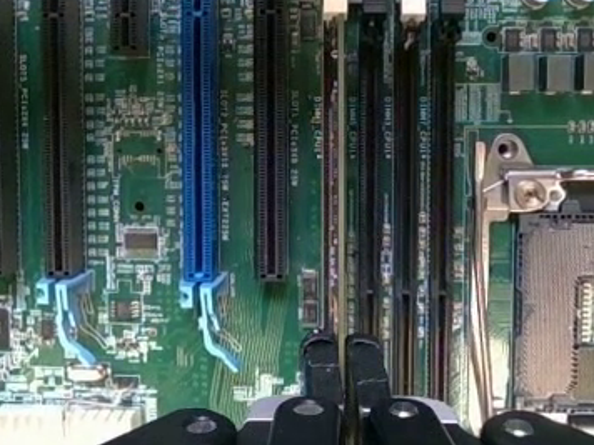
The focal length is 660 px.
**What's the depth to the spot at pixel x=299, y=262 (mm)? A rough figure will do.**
195 mm

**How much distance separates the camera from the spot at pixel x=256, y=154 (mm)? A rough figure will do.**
188 mm

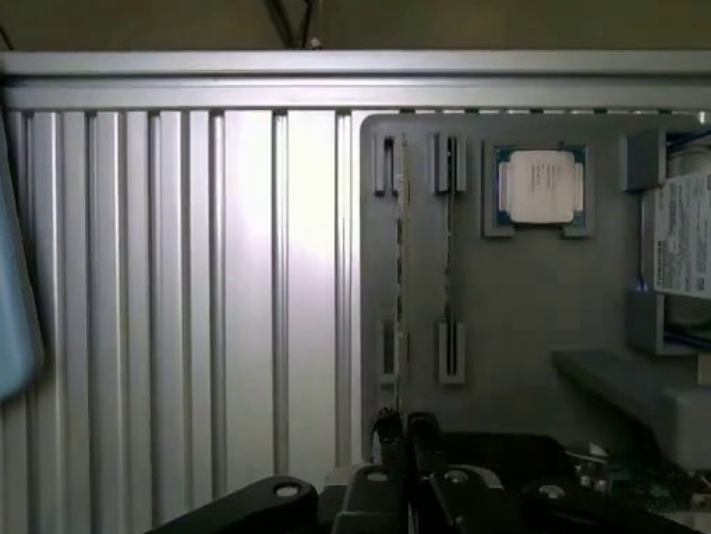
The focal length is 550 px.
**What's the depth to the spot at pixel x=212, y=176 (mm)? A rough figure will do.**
343 mm

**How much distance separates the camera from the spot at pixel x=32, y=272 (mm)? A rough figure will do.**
343 mm

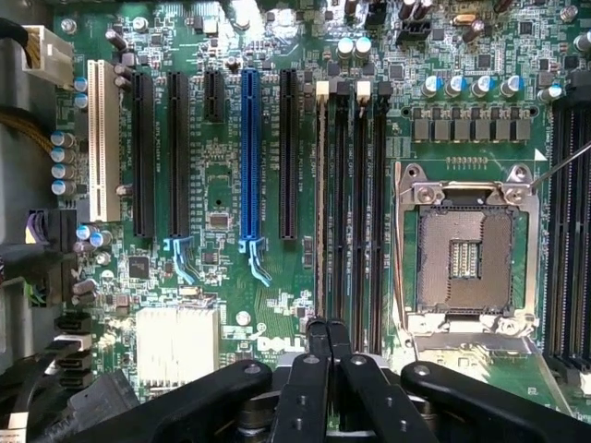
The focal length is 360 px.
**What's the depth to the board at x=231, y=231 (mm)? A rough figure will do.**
204 mm

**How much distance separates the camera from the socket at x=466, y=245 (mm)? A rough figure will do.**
194 mm

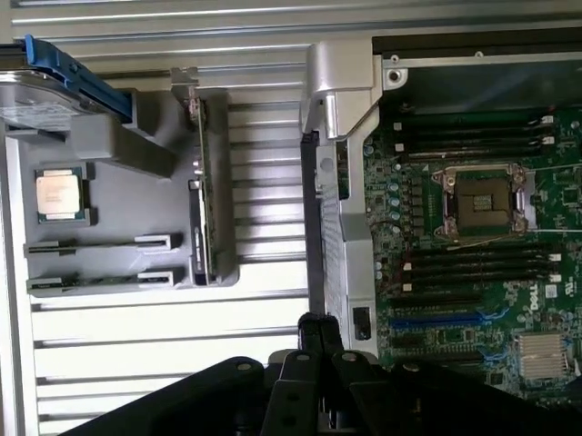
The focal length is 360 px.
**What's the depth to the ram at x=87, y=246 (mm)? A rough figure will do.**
363 mm

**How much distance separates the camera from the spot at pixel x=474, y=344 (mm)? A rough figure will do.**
363 mm

